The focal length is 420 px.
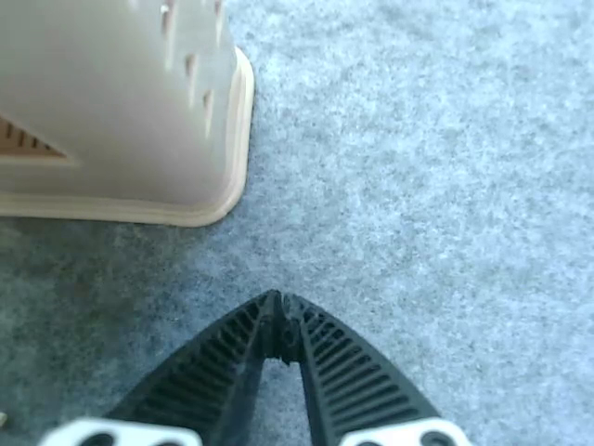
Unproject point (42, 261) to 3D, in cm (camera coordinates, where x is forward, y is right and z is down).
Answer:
(14.8, -9.4, 1.3)

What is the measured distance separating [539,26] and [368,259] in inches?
4.64

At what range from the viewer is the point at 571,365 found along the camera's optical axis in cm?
14.0

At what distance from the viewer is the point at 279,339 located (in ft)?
0.36

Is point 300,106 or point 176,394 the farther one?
point 300,106

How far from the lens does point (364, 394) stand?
0.274ft

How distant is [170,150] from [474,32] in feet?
0.44

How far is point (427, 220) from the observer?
151 millimetres

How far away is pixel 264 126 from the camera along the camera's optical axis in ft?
0.52

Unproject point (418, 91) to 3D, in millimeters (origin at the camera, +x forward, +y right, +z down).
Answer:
(161, 42, -51)

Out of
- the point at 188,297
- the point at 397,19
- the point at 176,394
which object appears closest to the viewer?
the point at 176,394

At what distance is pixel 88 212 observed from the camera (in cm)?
14.7

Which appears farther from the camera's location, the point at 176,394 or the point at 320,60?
the point at 320,60

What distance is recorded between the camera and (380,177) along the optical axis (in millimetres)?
154

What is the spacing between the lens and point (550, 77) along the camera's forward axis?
16.3 cm

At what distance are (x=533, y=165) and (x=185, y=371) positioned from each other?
0.453 ft

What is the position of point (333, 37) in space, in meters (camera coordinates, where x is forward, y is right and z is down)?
(0.167, 0.010, -0.074)

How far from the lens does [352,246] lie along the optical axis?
0.15 m

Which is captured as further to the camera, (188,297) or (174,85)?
(188,297)

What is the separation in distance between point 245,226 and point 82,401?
0.08 m

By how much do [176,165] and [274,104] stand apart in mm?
64

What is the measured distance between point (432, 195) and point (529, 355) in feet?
0.20

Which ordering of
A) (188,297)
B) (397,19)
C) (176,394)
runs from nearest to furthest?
(176,394) → (188,297) → (397,19)
